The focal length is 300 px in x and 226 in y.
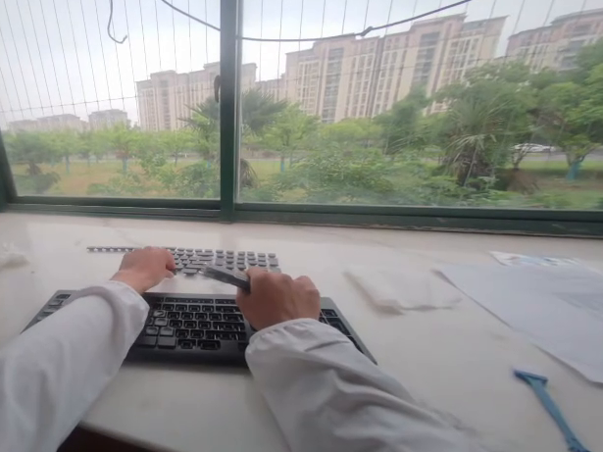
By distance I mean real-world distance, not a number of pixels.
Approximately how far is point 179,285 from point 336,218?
1.893 ft

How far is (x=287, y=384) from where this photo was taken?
0.995 feet

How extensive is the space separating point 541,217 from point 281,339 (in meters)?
0.918

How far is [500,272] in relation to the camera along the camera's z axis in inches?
28.40

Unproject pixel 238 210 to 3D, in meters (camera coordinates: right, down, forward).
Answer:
(-0.176, -0.062, 0.926)

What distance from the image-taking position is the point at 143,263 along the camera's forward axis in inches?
16.68

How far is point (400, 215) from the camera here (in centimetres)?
99.5

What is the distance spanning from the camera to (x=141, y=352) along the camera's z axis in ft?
1.065

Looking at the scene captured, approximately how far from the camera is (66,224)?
0.757 meters

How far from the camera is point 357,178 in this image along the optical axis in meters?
5.577

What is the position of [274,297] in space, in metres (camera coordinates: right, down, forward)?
(-0.030, 0.107, 0.370)

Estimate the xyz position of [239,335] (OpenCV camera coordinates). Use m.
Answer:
(-0.075, 0.184, 0.395)

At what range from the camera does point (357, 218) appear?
1.001 m

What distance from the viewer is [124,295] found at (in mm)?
319
